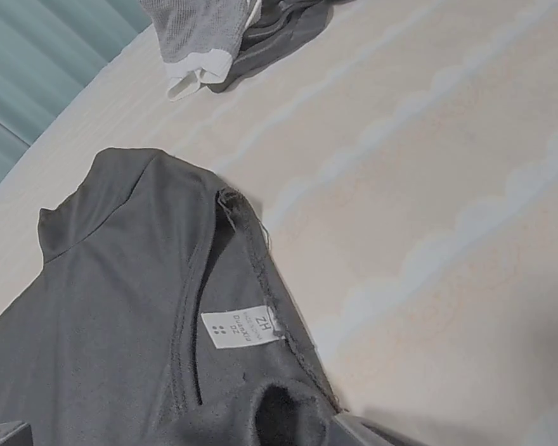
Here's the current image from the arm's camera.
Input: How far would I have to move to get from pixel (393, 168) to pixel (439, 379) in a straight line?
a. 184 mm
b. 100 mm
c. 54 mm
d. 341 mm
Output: b
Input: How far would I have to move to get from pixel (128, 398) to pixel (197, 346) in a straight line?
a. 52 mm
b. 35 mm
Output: a
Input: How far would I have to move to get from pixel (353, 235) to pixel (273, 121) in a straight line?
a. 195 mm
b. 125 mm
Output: b
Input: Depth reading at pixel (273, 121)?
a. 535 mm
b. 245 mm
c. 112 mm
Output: b
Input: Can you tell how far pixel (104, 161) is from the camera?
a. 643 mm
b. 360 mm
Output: b
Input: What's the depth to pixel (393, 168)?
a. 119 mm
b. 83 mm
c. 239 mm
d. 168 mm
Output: d
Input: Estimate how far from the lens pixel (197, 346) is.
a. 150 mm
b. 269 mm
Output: a
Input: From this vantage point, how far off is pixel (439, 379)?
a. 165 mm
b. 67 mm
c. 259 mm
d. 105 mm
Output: d
